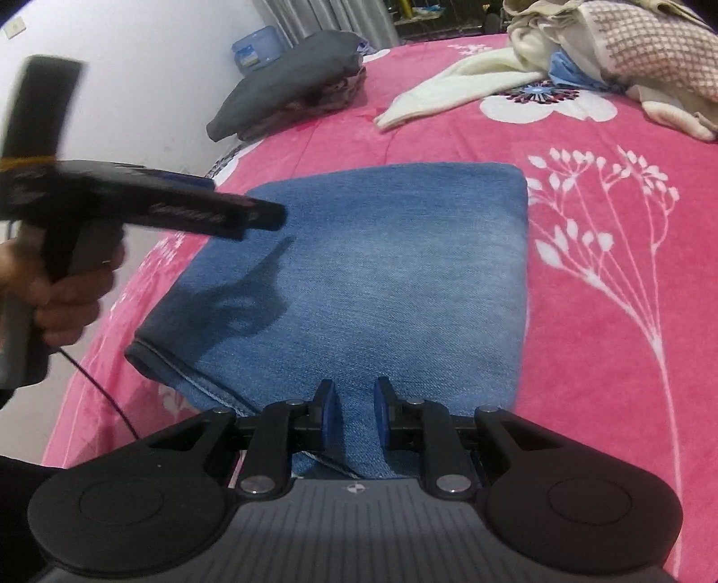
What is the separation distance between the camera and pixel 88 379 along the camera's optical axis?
297 mm

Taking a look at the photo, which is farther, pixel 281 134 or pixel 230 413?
pixel 281 134

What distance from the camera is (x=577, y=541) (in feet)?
0.116

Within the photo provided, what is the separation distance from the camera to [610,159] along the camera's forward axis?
0.701 feet

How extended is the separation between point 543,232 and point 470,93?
0.970 feet

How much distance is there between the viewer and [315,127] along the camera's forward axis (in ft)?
1.556

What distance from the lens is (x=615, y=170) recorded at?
0.669ft

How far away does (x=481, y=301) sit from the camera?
0.162 m

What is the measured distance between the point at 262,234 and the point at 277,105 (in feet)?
1.268

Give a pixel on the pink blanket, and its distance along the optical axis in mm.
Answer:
[606,314], 148 mm

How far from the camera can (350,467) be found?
125mm

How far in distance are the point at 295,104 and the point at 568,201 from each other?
1.552ft

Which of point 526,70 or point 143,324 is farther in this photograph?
point 526,70

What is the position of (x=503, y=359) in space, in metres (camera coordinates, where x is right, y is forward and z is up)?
(0.069, 0.148, -0.024)

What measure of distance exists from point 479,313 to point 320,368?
0.277 feet

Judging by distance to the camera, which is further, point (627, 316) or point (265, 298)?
point (265, 298)

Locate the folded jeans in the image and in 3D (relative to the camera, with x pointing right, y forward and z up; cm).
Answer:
(368,278), at (0.6, 18.7, 1.7)

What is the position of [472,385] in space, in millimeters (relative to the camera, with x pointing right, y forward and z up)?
(53, 145, -35)

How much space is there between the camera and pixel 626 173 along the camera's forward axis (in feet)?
0.648
